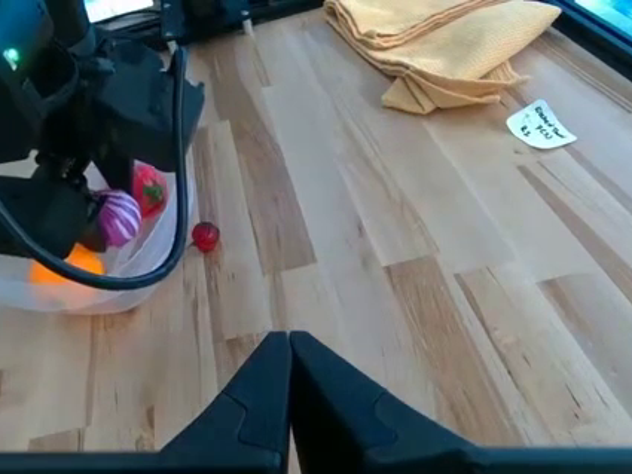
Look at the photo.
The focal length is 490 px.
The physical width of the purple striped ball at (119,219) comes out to 23mm.
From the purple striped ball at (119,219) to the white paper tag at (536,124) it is 375mm.
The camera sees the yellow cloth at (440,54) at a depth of 506mm.
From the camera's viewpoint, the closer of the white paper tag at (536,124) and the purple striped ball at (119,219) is the purple striped ball.
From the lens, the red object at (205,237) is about 398mm away.
